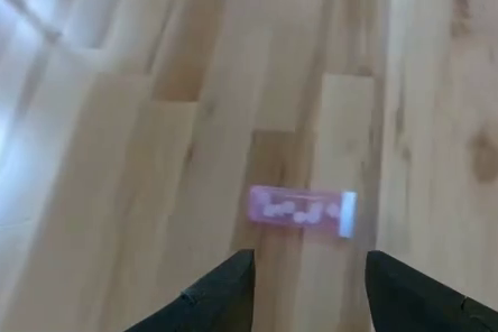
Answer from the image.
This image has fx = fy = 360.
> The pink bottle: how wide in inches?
about 1.0 inches
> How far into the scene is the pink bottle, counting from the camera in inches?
about 8.9 inches
